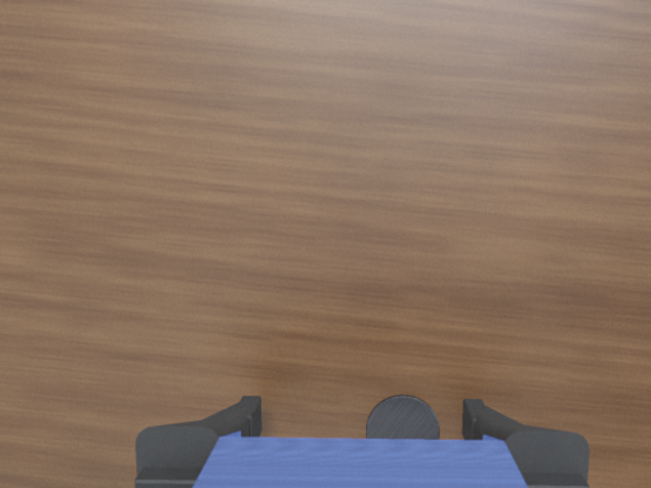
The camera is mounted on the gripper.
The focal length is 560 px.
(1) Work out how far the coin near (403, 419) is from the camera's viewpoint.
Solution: 17.5 cm
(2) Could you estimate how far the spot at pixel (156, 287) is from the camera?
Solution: 17.9 cm
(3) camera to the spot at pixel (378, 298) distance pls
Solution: 17.3 cm
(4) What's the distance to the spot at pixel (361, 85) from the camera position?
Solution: 16.6 cm
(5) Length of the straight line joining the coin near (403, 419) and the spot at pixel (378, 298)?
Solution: 3.9 cm
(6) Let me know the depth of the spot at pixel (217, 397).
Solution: 18.1 cm
